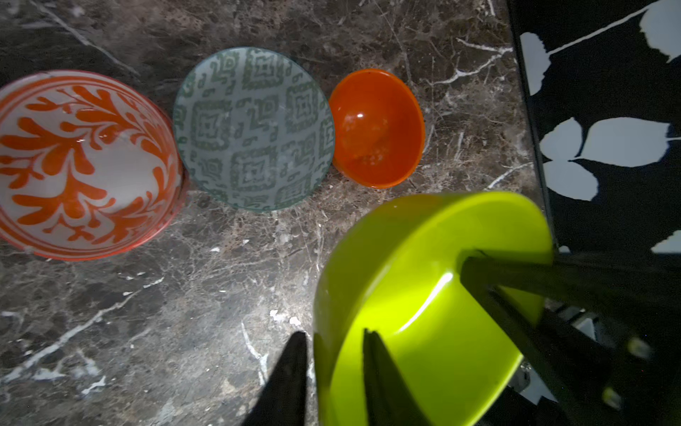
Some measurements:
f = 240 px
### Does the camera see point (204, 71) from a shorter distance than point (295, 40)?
Yep.

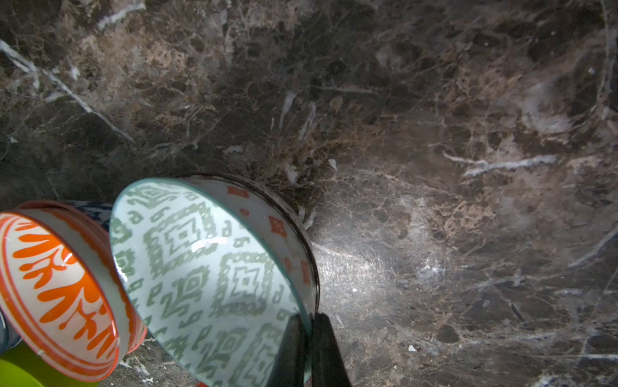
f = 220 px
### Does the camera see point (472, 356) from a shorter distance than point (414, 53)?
Nope.

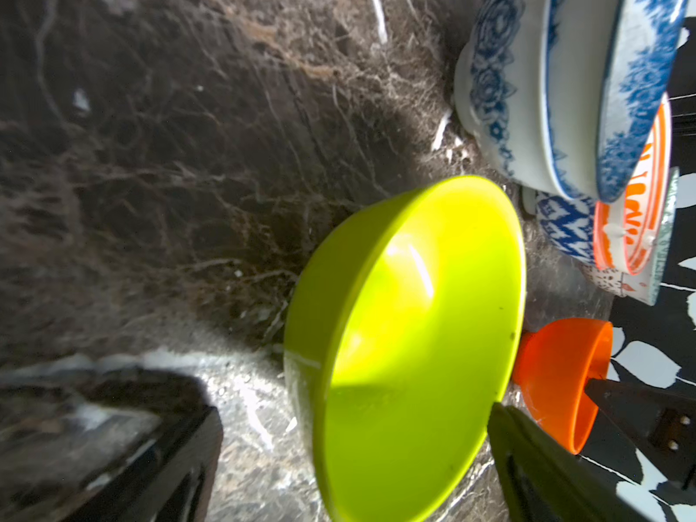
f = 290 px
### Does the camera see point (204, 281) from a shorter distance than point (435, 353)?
Yep.

